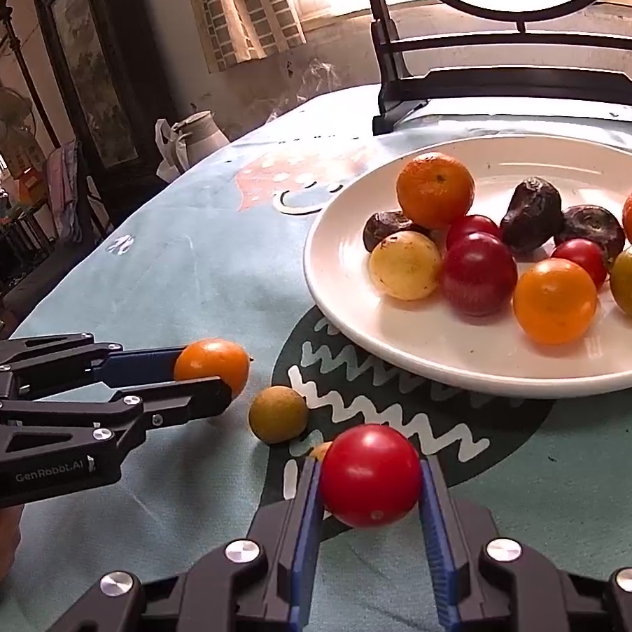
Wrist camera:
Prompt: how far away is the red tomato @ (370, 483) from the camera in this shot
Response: 105 millimetres

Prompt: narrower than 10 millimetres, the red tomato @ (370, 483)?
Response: no

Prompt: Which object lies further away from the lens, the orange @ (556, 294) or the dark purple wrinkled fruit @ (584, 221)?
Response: the dark purple wrinkled fruit

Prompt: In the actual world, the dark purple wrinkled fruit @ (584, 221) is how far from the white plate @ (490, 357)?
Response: 103 millimetres

